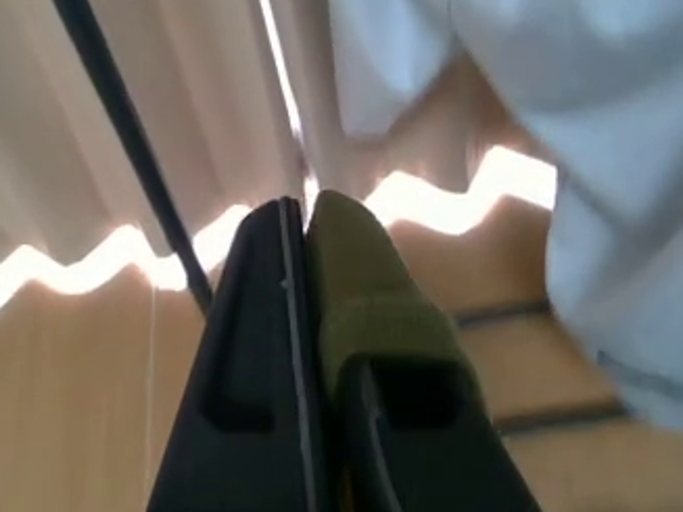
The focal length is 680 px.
Question: I need to know: is the surface at column 377, row 138 nearer the camera than the surface at column 610, row 193 is?
Answer: no

Question: Say the depth of the surface at column 606, row 504. A rough figure will do.
Answer: 82 cm

Question: Hey, which is nearer the camera, the surface at column 24, row 210 or the surface at column 92, row 59?
Answer: the surface at column 92, row 59

Question: How far back from the lens is the surface at column 161, row 74? A rough figure will do.
Answer: 86 cm

